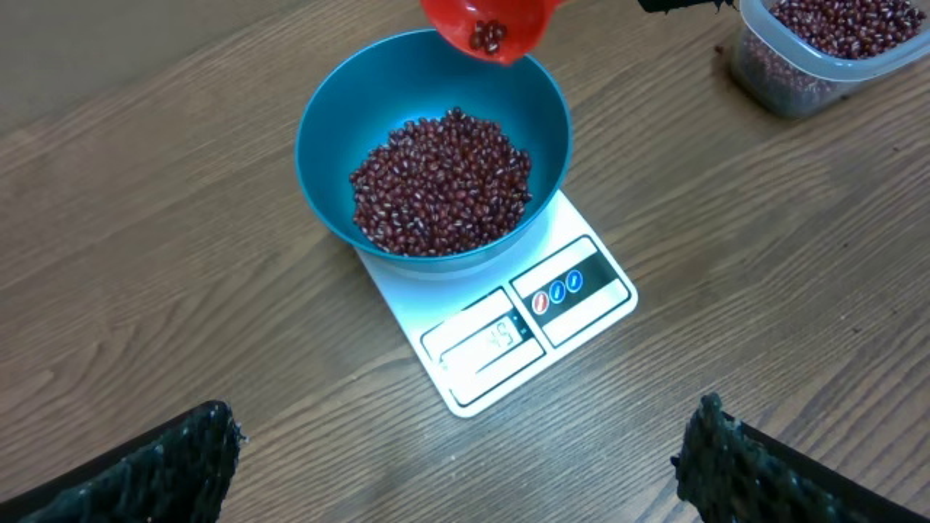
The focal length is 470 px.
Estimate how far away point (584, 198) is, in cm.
37.6
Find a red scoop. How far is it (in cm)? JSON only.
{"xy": [490, 22], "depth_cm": 22.6}
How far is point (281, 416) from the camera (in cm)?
32.7
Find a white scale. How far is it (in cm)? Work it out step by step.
Pixel: (581, 297)
Edges: (408, 338), (591, 231)
Size in pixels = sqrt((591 - 408)**2 + (338 - 231)**2) = 212 px
Real size ~ 15.1 cm
Distance from the camera = focal length * real size / size in pixels = 470 * 15.1 / 212 = 33.5 cm
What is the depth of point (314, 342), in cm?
34.6
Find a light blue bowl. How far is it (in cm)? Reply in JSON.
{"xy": [332, 134], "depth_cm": 31.6}
